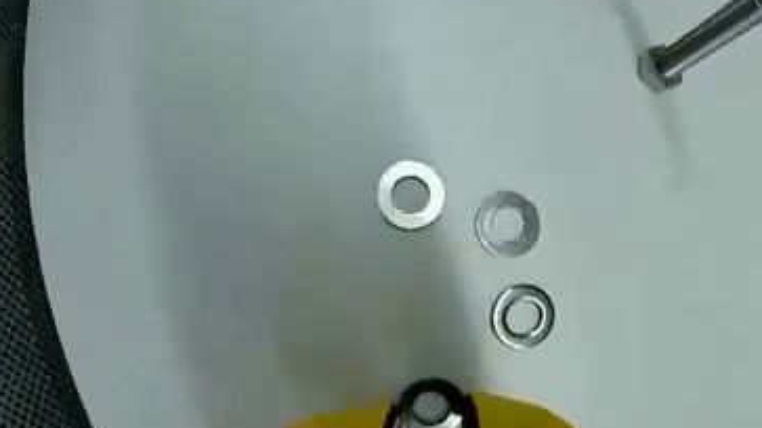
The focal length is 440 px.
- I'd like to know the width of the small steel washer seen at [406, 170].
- Roughly 0.019 m.
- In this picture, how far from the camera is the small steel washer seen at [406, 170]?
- Roughly 0.128 m.
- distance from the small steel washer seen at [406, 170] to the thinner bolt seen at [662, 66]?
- Roughly 0.096 m.
